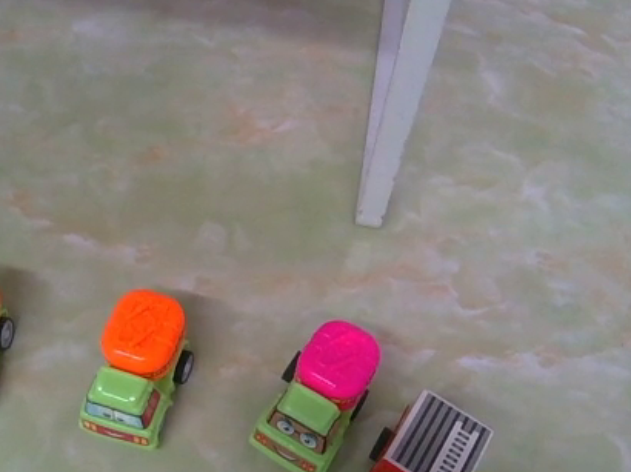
A string stretched from the cars at pixel (316, 400) to pixel (450, 460) would measure 46 millimetres.
How much farther pixel (166, 252) is than the cars at pixel (316, 400) from the camera: 63 millimetres.
Pixel (450, 460) has a depth from the camera of 185 millimetres.
The camera sees pixel (50, 257) at a depth of 253 millimetres.
For pixel (267, 458) versus pixel (11, 223), the deeper object is pixel (11, 223).
